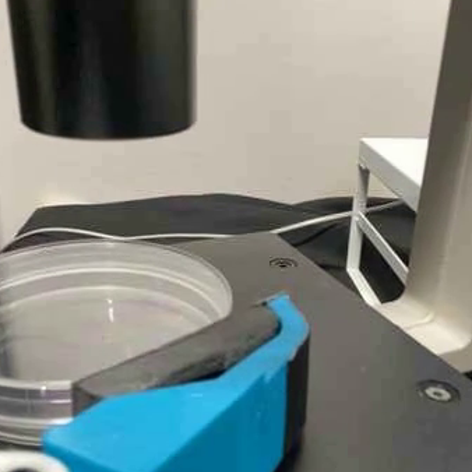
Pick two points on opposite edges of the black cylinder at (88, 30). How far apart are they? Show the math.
Actual span: about 4.1 cm
Edge pixels: (11, 30), (193, 30)
Span in pixels = 193 - 11 = 182 px
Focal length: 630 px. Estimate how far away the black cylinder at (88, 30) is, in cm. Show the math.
Distance = focal length * actual span / span in pixels = 630 * 4.1 / 182 = 14.2 cm
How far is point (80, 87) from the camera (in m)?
0.14
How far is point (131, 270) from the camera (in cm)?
22.2
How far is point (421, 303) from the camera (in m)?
0.24
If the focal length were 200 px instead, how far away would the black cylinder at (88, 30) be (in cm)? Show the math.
Distance = focal length * actual span / span in pixels = 200 * 4.1 / 182 = 4.5 cm
